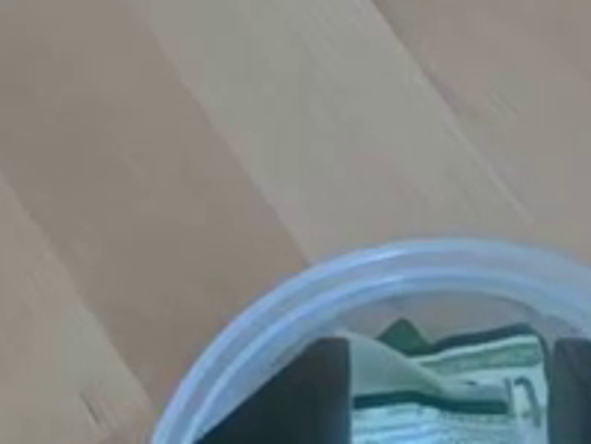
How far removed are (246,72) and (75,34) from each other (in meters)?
0.04

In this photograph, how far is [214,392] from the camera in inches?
6.59

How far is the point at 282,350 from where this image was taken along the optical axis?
0.17 meters

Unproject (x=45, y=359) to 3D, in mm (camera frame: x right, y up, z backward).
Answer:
(-56, -31, -218)

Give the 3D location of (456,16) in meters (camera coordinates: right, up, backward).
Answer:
(0.037, 0.046, -0.215)

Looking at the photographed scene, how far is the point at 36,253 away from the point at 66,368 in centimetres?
2.7

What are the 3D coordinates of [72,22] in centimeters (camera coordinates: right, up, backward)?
(-5.2, 4.6, -22.7)

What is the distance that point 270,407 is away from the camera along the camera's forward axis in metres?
0.09

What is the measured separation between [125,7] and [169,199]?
0.05 m

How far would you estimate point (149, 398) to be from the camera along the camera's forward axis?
21.4cm

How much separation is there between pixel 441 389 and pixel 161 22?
0.11 m

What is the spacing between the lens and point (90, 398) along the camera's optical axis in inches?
8.48

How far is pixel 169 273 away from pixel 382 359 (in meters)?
0.06

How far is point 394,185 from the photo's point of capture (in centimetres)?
21.2

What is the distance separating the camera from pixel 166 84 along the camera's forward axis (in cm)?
22.2

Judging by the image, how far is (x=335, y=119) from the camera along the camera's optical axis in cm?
21.6

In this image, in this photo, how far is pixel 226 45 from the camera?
0.22m
